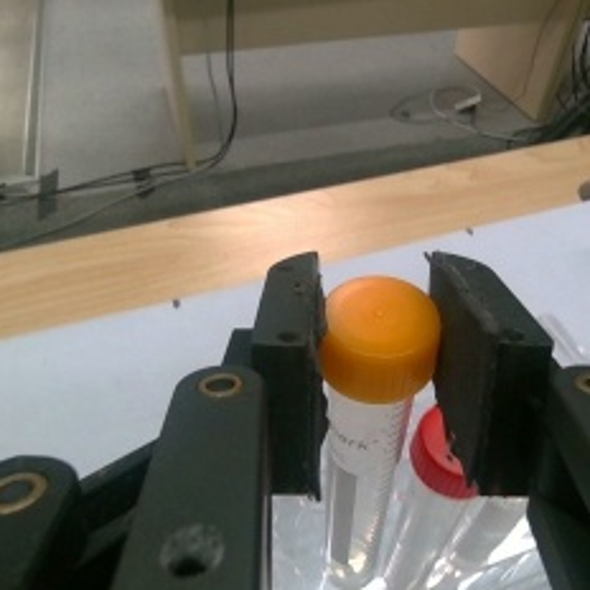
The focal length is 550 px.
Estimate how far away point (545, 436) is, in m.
0.074
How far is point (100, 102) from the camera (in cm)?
190.3
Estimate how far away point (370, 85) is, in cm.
202.3
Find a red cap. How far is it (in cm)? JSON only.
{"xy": [436, 464], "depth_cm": 10.9}
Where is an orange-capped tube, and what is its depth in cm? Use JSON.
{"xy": [382, 336], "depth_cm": 9.6}
